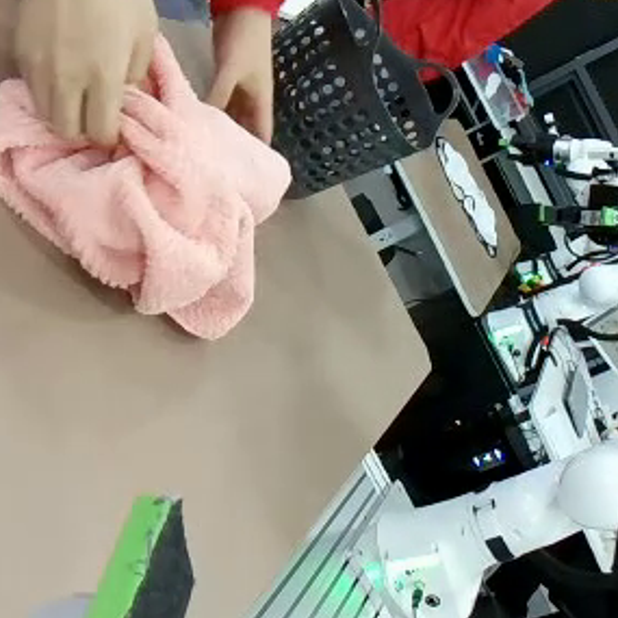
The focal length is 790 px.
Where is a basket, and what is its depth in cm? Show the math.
Position in the image: (354, 111)
Edge pixels: (316, 4), (383, 164)
Span in pixels = sqrt((383 - 316)^2 + (164 - 4)^2) = 173 px
Physical span ≈ 21.0 cm
Depth = focal length * physical span / span in pixels = 790 * 21.0 / 173 = 95.9 cm
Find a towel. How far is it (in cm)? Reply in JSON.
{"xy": [157, 213], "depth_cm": 54.9}
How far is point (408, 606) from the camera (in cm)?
104.6
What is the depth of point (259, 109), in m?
0.774
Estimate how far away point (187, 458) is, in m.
0.616
